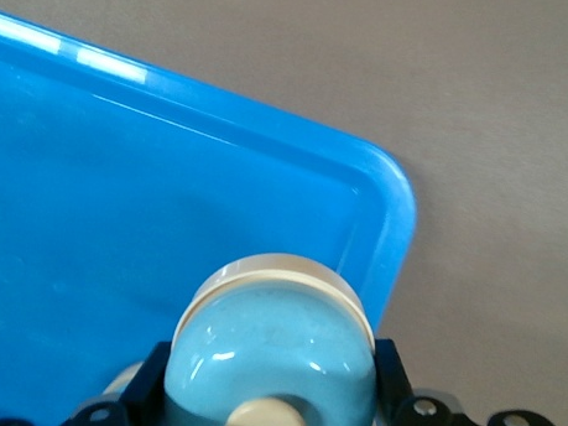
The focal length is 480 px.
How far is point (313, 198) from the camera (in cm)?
25.2
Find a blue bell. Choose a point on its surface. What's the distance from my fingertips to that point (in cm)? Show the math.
Where the fingertips would meet: at (274, 359), depth ≈ 16.4 cm
Blue bell: at (271, 368), depth ≈ 11.6 cm
Forward = object depth − fingertip depth = 11.6 − 16.4 = -4.8 cm
Right of the fingertips ≈ 0.2 cm
Down from the fingertips ≈ -1.5 cm
Straight-line distance = √(forward² + right² + down²) = √((-4.8)² + 0.2² + (-1.5)²) = 5.0 cm
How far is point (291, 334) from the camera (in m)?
0.120
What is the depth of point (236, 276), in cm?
13.9
